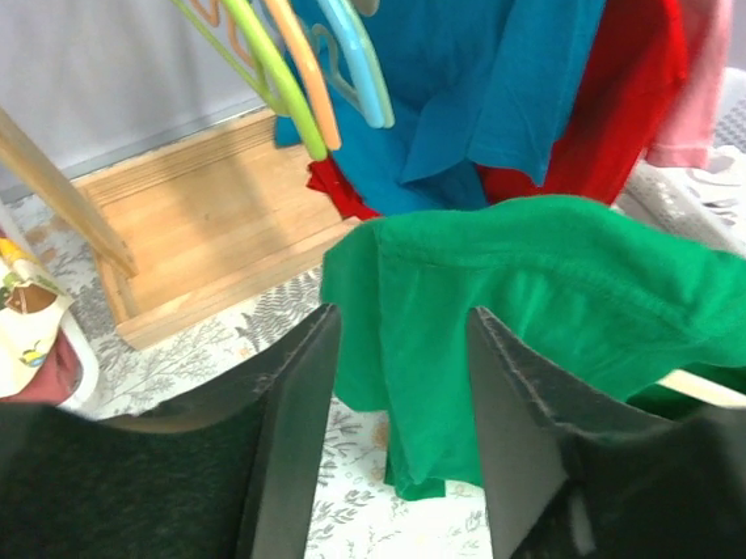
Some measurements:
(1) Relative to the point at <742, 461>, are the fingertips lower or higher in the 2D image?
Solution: higher
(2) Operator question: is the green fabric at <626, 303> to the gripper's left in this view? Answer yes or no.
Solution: no
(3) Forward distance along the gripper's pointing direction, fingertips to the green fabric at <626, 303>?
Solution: around 2.5 cm
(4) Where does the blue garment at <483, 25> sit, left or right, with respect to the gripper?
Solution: right
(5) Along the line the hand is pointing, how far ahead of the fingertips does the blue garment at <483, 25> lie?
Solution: around 37.1 cm
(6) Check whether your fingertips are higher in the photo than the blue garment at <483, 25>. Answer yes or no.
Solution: no
